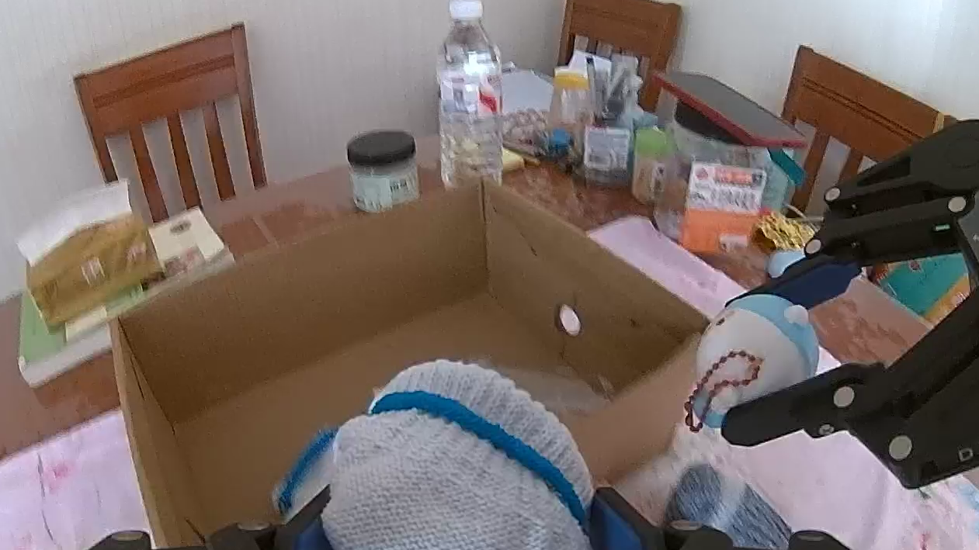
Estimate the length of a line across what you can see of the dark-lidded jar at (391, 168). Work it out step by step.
Actual span ≈ 6.9 cm
Edge pixels: (349, 175), (416, 165)
Span in the image = √((416 − 349)² + (175 − 165)²) = 68 px
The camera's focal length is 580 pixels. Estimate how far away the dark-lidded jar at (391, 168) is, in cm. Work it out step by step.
Depth = focal length × actual span ÷ span in the image = 580 × 6.9 ÷ 68 = 58.9 cm
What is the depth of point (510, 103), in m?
1.151
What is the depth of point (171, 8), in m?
0.926
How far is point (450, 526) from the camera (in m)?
0.115
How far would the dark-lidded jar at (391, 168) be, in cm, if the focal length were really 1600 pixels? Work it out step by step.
Depth = focal length × actual span ÷ span in the image = 1600 × 6.9 ÷ 68 = 162.4 cm
